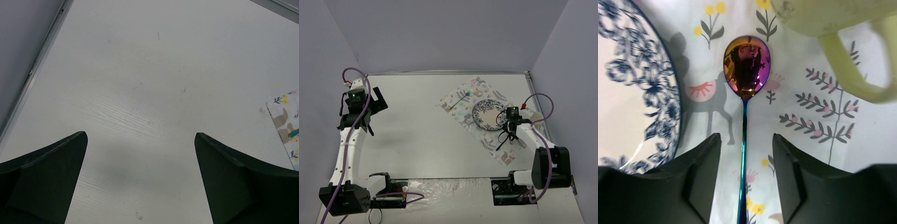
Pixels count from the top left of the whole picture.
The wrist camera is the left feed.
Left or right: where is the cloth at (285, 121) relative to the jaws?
right
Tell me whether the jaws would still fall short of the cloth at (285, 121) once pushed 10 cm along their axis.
yes
